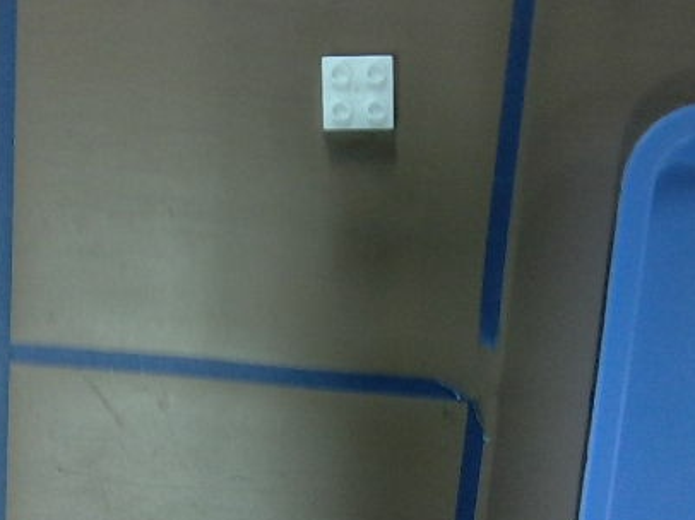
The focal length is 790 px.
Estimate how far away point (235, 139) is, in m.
0.388
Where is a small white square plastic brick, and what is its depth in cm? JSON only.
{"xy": [356, 84], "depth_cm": 37.1}
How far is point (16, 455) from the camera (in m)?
0.410
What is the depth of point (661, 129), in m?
0.354
